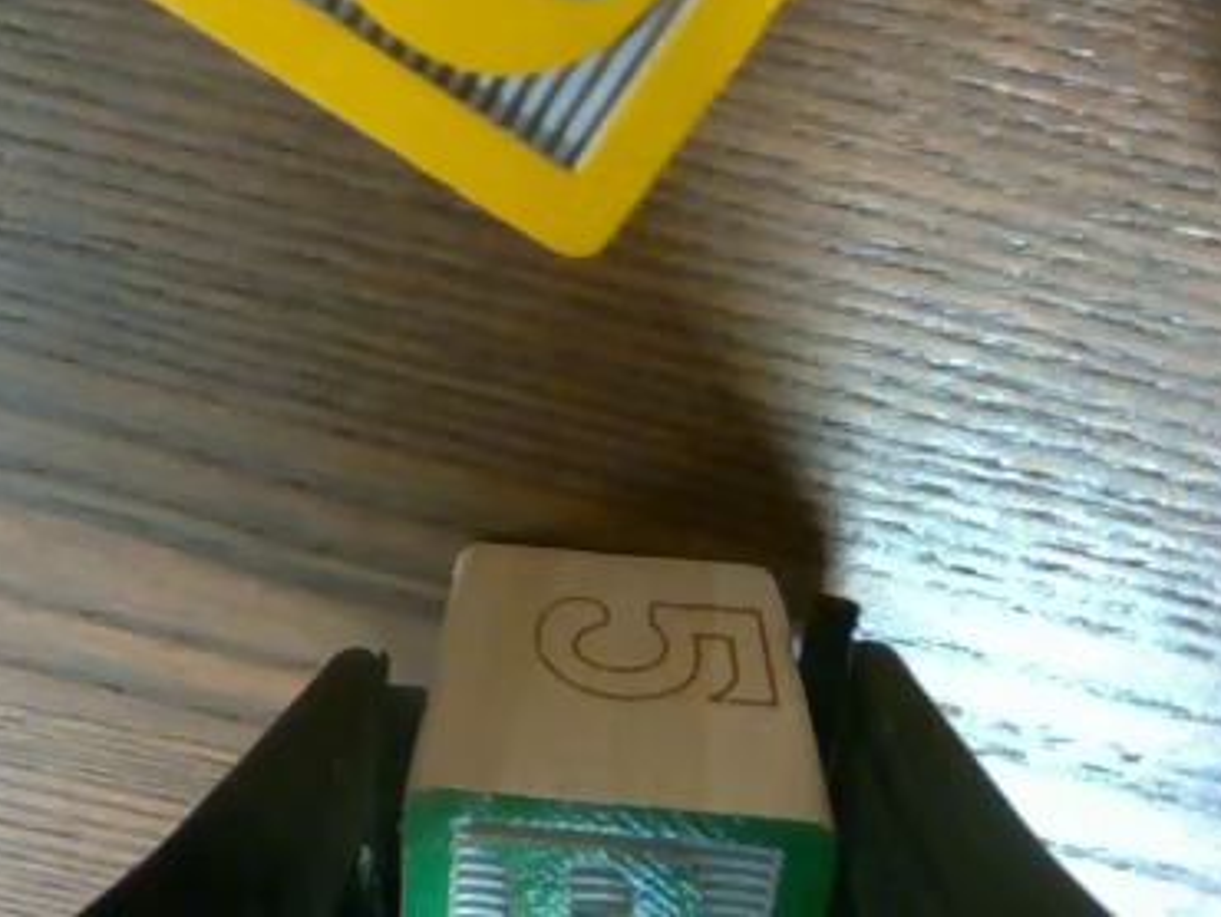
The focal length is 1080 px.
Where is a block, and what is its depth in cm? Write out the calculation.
Position in the image: (615, 780)
Edges: (424, 730), (810, 730)
Span in the image = 810 - 424 = 386 px
Actual span ≈ 2.8 cm
Distance from the camera = focal length × actual span / span in the image = 1080 × 2.8 / 386 = 7.8 cm
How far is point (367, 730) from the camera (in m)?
0.075
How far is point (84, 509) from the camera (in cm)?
10.5
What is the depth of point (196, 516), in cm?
10.4
